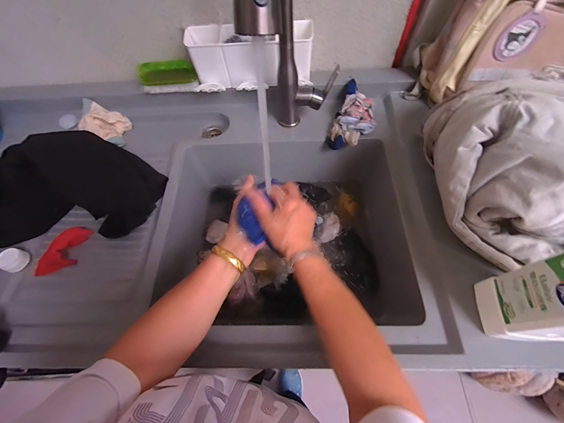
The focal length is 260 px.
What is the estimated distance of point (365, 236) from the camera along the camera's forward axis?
2.078 ft

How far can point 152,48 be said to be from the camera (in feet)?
2.048

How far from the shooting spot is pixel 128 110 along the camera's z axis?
66.8cm

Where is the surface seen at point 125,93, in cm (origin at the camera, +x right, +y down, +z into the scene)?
(-38.6, -29.2, 64.8)

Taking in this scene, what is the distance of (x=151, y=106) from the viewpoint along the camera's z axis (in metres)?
0.660

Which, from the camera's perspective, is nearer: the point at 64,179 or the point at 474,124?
the point at 474,124

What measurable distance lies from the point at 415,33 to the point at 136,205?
699 mm

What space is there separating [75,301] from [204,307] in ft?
0.909

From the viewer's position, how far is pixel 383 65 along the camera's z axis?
62.5cm

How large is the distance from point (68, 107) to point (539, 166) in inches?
37.71

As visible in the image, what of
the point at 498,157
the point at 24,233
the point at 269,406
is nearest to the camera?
the point at 269,406

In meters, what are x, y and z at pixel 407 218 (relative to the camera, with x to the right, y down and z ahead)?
(0.232, 0.014, 0.486)

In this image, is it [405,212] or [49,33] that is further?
[49,33]

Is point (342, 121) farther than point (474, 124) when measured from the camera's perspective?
Yes

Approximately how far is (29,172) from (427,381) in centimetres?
155.7

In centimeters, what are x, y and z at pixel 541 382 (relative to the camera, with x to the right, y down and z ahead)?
(89.4, 59.0, 90.4)

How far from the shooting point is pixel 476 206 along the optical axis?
37.4 cm

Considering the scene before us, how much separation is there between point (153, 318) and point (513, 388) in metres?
1.291

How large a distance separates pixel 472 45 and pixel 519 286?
45.4 cm

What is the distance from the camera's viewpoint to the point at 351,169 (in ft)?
2.171

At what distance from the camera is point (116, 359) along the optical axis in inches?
11.87

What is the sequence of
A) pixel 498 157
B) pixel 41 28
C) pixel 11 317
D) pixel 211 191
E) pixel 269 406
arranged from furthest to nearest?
pixel 41 28 → pixel 211 191 → pixel 11 317 → pixel 498 157 → pixel 269 406

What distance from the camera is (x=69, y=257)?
0.494 metres
